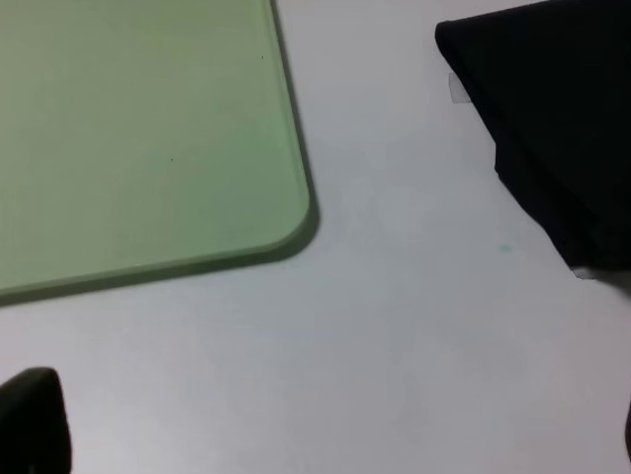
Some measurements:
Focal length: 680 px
Checking: how far is the surface at (441, 245) from my camera right now? (in millimetres) Roughly is fine. Just the number. 419
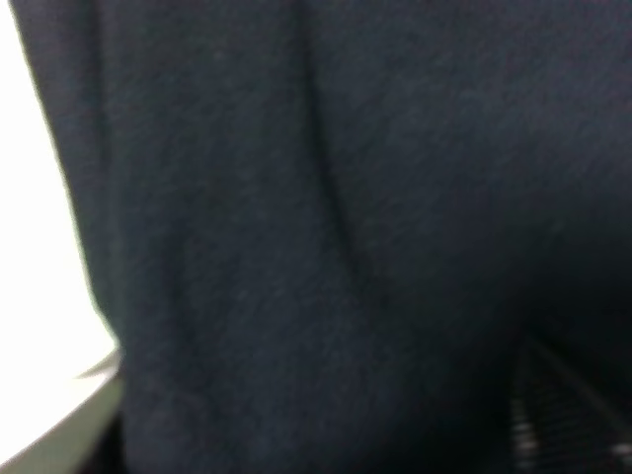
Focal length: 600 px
Checking: how far is the surface at (31, 295) from my camera right now? (in millimetres) Roughly is fine. Just the number. 126
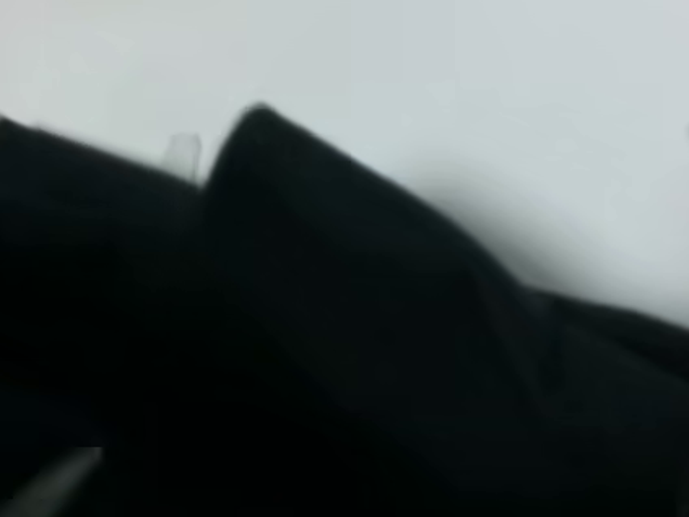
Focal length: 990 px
Checking: how far is the surface at (645, 293) from my camera right now? (in millimetres) Roughly is fine. Just the number. 224
